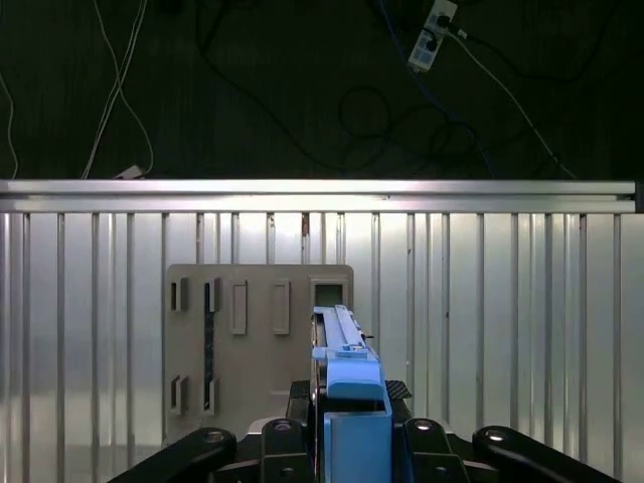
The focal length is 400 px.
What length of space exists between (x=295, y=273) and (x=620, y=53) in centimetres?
148.6

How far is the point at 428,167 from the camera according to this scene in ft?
4.238

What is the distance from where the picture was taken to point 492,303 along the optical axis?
45.4 centimetres

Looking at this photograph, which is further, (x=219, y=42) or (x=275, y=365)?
(x=219, y=42)

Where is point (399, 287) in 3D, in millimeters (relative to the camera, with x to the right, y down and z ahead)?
(91, 47, 455)

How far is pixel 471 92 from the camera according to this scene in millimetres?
1292

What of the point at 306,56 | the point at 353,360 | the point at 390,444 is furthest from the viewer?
the point at 306,56

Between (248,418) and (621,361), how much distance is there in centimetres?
43.0

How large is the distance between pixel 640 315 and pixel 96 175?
1414 millimetres

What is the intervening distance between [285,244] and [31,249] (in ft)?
0.948

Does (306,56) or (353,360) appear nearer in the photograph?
(353,360)

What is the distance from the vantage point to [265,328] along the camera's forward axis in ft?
1.453

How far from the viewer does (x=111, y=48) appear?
1.300m

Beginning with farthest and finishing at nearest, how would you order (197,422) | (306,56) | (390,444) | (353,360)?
1. (306,56)
2. (197,422)
3. (353,360)
4. (390,444)

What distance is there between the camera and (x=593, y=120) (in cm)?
129.7

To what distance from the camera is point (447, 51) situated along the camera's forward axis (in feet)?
4.236

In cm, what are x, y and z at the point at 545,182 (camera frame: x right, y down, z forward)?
(25.9, -7.2, 45.4)

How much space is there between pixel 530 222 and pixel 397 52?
1.028 meters

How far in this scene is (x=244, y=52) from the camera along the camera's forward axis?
1.294 meters

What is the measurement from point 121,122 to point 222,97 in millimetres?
343

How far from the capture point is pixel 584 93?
1.298m

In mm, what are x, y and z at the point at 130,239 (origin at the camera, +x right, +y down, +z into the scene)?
(-216, -7, 454)

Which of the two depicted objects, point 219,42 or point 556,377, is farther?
point 219,42
